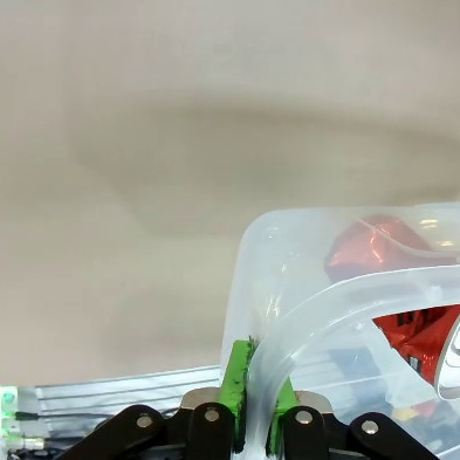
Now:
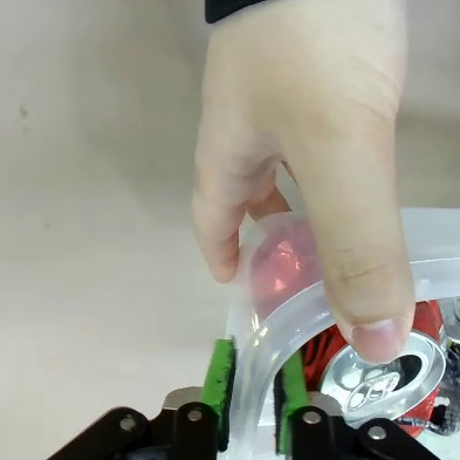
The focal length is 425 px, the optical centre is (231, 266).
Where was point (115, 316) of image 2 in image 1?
[69, 117]
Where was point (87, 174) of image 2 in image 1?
out of view
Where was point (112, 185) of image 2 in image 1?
out of view
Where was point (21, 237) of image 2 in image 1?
out of view
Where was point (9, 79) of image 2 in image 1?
out of view
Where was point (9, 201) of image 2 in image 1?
out of view
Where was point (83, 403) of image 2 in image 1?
[18, 264]
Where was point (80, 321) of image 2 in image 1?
[21, 124]
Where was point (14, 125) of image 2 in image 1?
out of view
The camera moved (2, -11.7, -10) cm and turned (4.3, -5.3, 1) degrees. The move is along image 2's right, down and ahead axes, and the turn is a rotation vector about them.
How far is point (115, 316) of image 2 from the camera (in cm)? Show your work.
Match in image 1: (69, 117)
Lens distortion: too large to triangulate
Estimated depth ≈ 35.9 cm
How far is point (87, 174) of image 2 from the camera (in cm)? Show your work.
Match in image 1: out of view, so can't triangulate
Estimated depth ≈ 29.2 cm
